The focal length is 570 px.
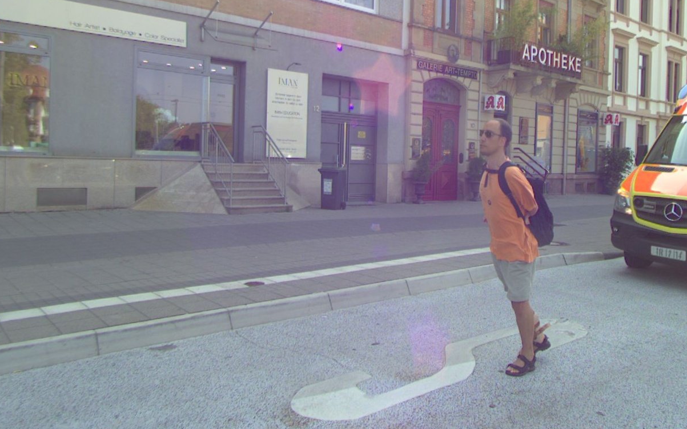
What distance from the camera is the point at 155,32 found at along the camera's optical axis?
12525 millimetres

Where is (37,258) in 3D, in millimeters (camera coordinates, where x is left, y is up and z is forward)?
(3634, -487, 6921)

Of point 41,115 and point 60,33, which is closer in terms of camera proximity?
point 60,33

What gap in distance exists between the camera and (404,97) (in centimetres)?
1740

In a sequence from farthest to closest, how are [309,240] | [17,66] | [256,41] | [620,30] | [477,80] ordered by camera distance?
[620,30], [477,80], [17,66], [256,41], [309,240]

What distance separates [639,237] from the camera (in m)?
6.96

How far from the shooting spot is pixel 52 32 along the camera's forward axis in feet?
37.2

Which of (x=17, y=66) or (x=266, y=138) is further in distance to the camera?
(x=17, y=66)

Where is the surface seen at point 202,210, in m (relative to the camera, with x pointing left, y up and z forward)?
(2.99, 0.09, 12.17)

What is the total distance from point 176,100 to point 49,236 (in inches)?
428

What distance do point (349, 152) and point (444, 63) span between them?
4.43 m

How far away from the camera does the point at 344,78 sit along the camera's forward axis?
16588mm

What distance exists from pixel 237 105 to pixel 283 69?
152cm

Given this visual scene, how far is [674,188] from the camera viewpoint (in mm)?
6695

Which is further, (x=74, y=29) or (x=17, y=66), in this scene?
(x=17, y=66)

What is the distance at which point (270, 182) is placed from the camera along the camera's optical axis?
13.6 metres

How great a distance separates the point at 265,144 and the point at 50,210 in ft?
16.6

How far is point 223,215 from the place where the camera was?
1161 centimetres

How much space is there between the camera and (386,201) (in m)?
17.0

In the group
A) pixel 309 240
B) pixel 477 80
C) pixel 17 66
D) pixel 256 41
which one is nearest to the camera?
pixel 309 240

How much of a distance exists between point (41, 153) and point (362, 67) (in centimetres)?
868

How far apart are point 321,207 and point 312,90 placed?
3336 mm

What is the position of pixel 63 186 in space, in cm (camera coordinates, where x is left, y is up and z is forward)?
(571, 57, 1175)
